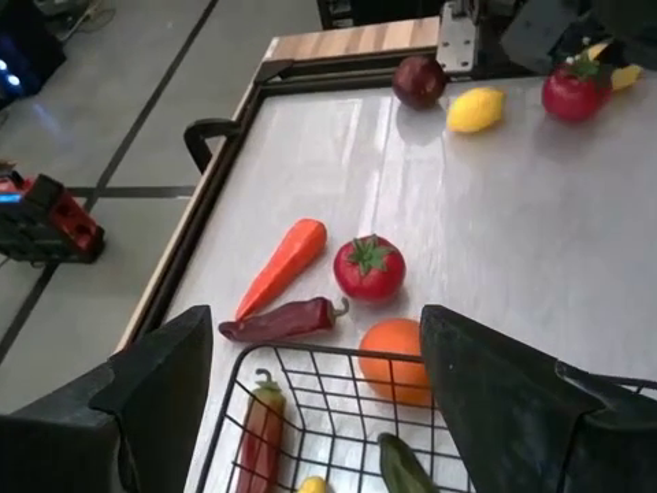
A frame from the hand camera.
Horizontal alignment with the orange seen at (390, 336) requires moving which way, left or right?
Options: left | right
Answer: right
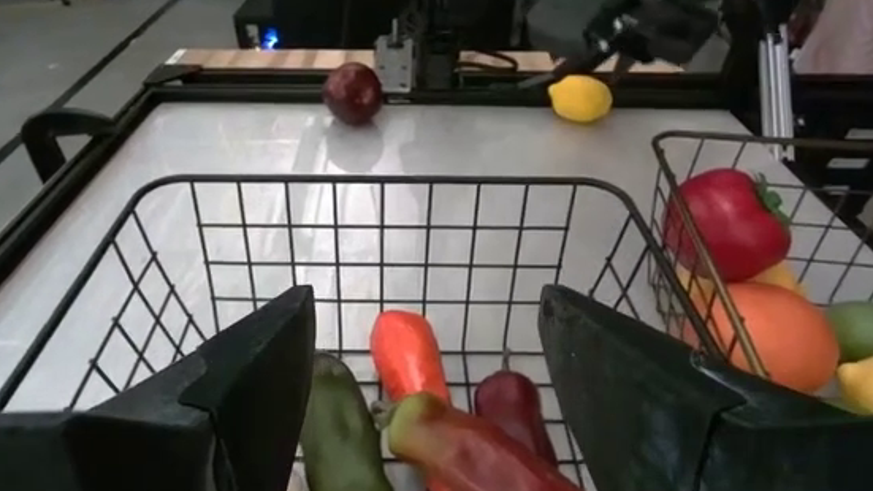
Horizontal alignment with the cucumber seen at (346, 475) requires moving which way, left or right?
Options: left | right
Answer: left
